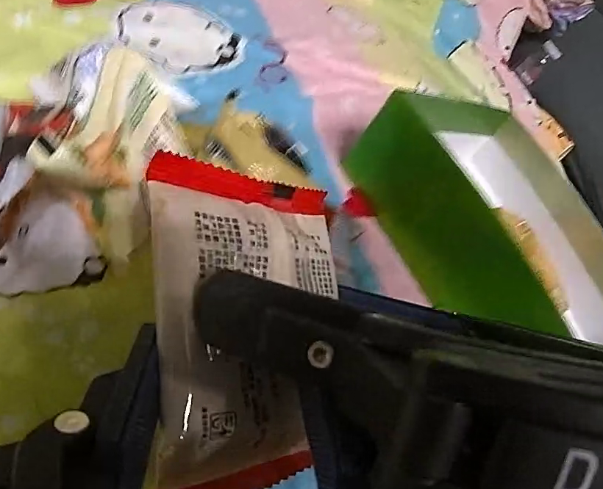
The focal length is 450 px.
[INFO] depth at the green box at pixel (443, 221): 25cm
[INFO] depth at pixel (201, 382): 10cm
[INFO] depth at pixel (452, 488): 4cm
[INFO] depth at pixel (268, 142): 20cm
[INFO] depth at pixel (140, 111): 18cm
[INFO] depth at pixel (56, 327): 15cm
